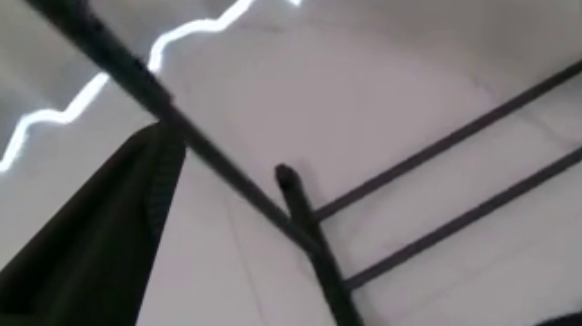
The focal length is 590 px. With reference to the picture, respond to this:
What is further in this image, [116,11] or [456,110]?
[116,11]

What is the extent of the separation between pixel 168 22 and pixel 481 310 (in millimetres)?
970

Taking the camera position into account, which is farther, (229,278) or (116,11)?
(116,11)

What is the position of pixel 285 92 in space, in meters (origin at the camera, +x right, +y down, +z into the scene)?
(-0.008, -0.145, 1.208)

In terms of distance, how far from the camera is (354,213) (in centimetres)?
100.4

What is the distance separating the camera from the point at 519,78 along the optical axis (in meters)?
0.996

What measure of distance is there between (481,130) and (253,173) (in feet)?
1.436

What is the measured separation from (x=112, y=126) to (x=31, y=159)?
21.7 centimetres

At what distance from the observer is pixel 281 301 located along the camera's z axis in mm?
976

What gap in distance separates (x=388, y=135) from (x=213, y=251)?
0.380 meters

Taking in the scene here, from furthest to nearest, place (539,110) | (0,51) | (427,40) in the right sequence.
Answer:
(0,51) → (427,40) → (539,110)

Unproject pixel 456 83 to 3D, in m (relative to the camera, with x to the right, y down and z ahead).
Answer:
(0.307, -0.146, 1.046)

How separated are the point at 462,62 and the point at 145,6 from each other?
2.397 feet

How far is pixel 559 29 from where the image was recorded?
1011 millimetres

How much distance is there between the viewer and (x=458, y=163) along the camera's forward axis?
96.6 centimetres

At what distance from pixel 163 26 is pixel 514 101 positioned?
0.838 metres

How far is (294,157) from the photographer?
1.118 meters

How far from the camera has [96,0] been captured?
1.279m

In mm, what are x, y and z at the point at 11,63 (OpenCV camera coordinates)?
(-602, -217, 1335)

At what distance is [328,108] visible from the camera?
1.140 metres

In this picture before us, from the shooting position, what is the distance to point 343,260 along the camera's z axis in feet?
3.175

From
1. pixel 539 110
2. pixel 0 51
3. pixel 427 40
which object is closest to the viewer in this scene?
pixel 539 110

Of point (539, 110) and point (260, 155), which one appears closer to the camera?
point (539, 110)
